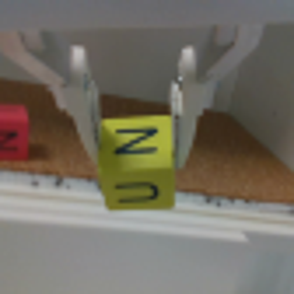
The block at x=134, y=169 measures 3 cm across.
